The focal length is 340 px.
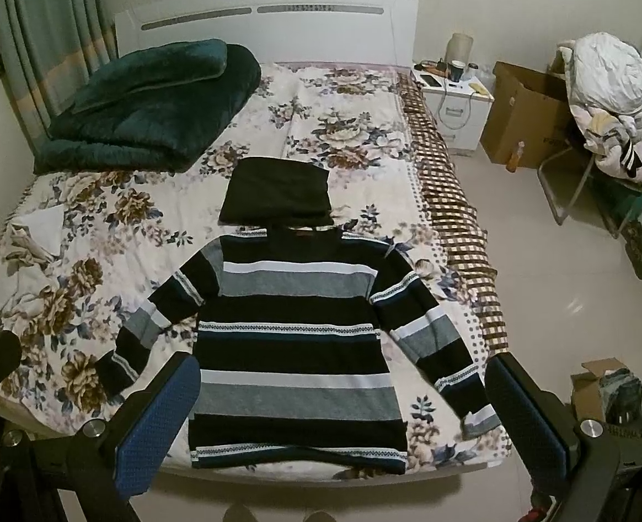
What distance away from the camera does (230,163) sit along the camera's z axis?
1.045 m

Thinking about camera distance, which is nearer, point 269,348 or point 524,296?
point 269,348

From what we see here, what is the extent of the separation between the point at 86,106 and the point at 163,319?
3.122ft

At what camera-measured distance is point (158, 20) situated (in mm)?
1343

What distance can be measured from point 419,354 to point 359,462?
10.48 inches

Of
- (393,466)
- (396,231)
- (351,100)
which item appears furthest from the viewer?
(351,100)

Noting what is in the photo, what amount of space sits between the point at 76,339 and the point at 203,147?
71.7 centimetres

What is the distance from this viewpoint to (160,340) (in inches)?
28.52

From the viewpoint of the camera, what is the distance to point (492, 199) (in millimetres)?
1653

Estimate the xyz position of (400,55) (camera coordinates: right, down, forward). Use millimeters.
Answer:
(412, -1109, 1566)

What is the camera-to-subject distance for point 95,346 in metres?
0.689

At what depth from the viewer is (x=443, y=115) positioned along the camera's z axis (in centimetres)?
159.7

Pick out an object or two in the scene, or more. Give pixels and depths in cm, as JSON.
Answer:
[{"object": "nightstand", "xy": [452, 102], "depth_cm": 153.2}]

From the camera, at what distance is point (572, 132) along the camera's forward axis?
147.4cm

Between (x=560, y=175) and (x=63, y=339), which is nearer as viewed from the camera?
(x=63, y=339)

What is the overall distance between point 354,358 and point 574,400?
0.994 metres

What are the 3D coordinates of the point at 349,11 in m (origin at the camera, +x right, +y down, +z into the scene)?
(0.121, -1.254, 1.379)

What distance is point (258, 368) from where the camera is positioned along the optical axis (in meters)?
0.697
